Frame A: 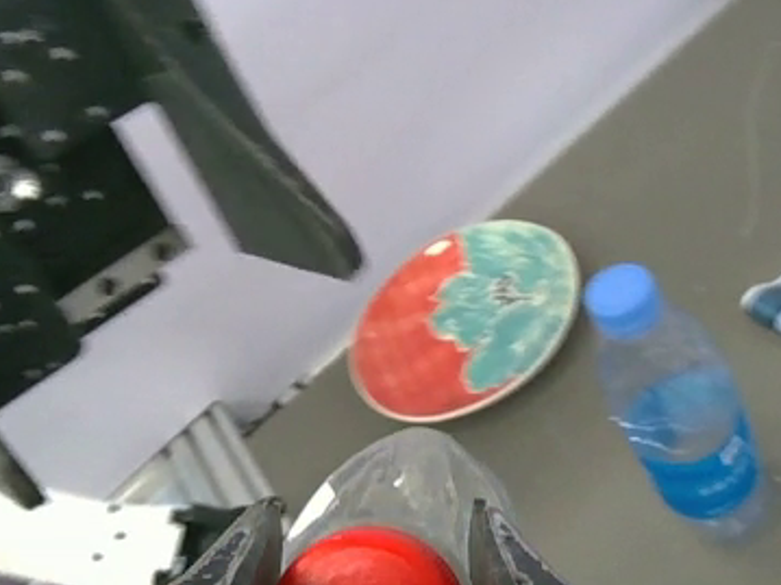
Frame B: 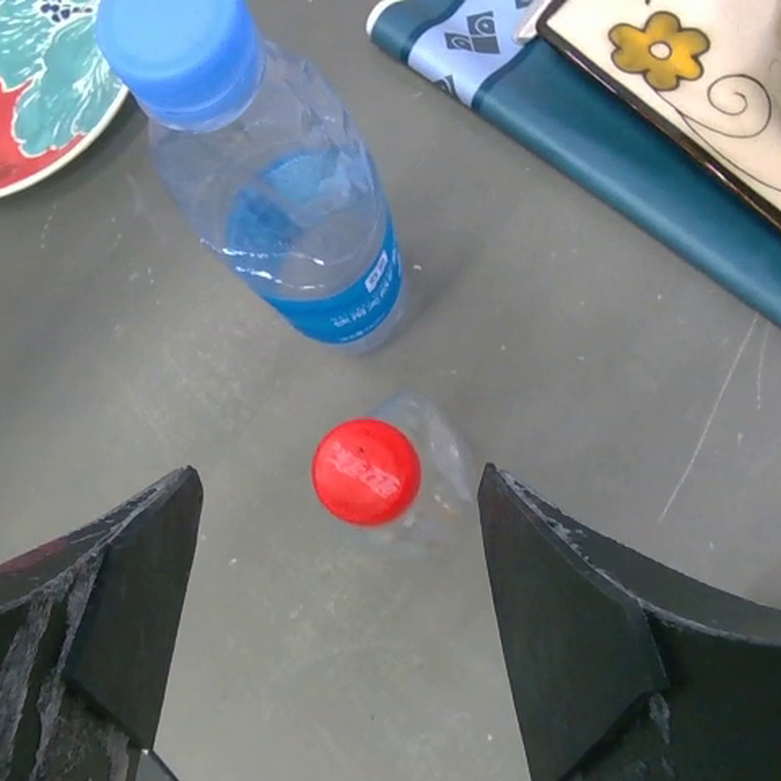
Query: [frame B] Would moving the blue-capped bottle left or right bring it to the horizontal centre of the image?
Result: right
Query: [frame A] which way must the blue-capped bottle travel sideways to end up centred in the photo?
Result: left
